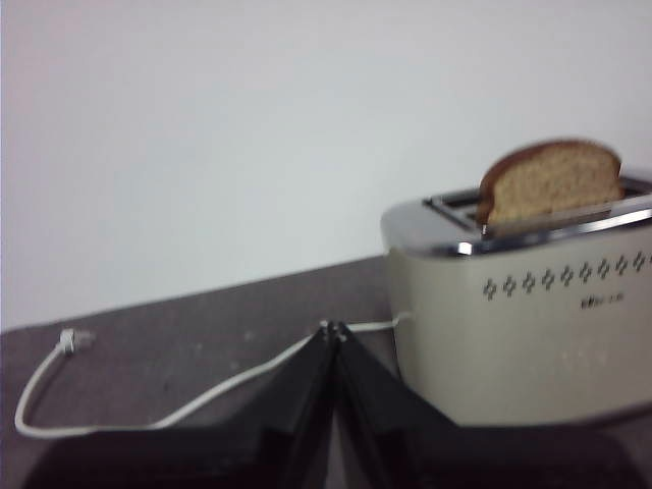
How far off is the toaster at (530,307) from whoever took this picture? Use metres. About 0.318m.
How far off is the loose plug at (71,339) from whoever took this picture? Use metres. About 0.622m.
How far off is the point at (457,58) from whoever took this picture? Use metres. About 0.734m.
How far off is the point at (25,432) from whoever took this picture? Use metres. About 0.470m.
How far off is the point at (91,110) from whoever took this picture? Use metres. About 0.663m.
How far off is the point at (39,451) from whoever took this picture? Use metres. About 0.443m.
